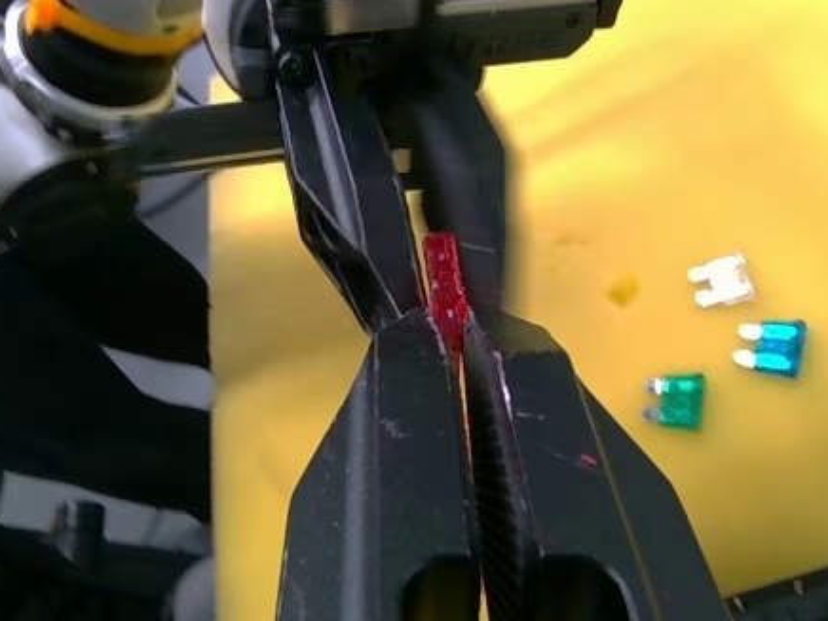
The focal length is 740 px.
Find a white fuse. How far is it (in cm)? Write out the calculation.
Position in the image: (718, 278)
Edges: (696, 288), (748, 275)
Size in pixels = √((748 - 696)² + (288 - 275)²) = 54 px
Physical size ≈ 1.7 cm
Distance from the camera = focal length · physical size / size in pixels = 740 · 1.7 / 54 = 23.3 cm
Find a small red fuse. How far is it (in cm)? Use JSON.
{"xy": [443, 293], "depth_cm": 9.6}
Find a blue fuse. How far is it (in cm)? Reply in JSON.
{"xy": [775, 346], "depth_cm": 22.6}
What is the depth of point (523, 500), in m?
0.062
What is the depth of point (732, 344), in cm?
24.0
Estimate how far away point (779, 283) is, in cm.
24.4
